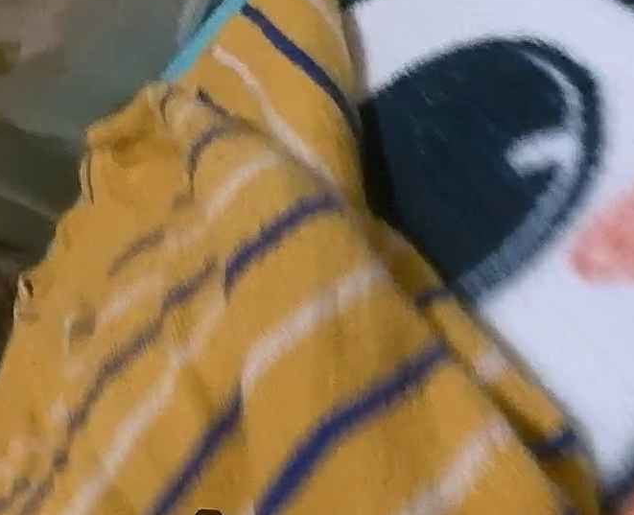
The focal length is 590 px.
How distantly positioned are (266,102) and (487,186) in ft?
0.27

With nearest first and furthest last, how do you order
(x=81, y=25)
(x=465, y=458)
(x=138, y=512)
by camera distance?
(x=465, y=458)
(x=138, y=512)
(x=81, y=25)

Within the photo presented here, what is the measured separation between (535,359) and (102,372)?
4.82 inches

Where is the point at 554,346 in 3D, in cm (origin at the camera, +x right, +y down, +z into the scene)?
(5.1, 1.8, 11.8)

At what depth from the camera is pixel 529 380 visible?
4.69 inches

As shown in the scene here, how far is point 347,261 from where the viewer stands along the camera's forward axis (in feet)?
0.39

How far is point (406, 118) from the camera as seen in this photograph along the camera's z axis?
175mm

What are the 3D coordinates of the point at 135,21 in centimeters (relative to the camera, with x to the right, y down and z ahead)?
(-10.4, -13.9, 31.1)

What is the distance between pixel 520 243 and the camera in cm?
13.3

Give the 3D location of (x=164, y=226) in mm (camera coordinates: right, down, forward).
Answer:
(-51, -11, 195)

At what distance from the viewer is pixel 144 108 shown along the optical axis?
21.9 cm

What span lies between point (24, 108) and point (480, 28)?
294mm

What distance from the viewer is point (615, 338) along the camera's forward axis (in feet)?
0.35

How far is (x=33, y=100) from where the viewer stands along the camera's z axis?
1.103ft

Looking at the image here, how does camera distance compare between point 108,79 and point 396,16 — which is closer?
point 396,16

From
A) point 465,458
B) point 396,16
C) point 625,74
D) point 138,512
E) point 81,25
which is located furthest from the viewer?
point 81,25

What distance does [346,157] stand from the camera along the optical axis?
6.40 inches

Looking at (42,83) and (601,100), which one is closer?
(601,100)

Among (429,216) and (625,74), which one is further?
(429,216)

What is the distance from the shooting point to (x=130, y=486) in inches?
5.98

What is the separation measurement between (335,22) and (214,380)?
0.440 feet

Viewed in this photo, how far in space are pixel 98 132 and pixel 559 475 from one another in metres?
0.23
